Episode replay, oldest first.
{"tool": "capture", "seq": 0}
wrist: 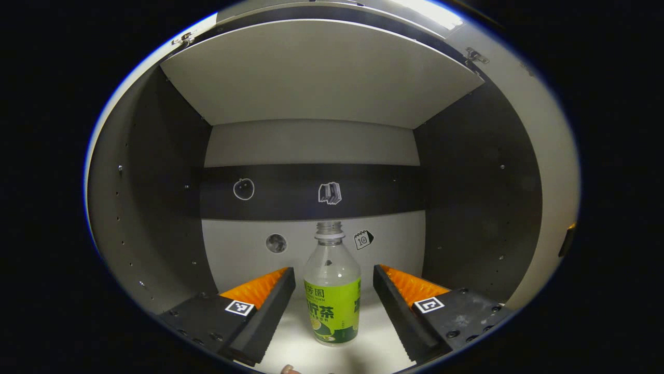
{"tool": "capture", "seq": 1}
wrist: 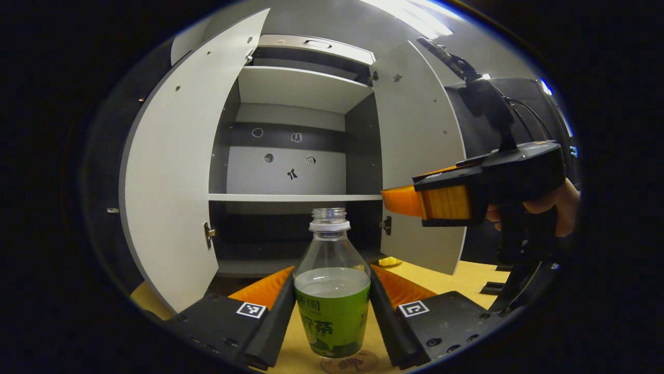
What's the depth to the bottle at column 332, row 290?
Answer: 91 mm.
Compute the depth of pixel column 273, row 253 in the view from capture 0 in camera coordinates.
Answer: 285 mm.
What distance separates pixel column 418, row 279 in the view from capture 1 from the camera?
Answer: 458 mm.
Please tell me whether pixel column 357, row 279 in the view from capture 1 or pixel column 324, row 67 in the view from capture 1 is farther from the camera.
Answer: Pixel column 324, row 67 in the view from capture 1.
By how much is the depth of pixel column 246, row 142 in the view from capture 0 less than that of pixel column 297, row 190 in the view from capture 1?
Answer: 368 mm.
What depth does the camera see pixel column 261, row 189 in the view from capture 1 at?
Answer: 611 mm.
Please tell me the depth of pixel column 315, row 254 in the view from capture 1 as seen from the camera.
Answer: 110 mm.
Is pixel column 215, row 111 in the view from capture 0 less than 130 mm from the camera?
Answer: No.
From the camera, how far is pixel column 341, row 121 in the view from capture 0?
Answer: 340 mm.
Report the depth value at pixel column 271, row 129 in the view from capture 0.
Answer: 312 mm.
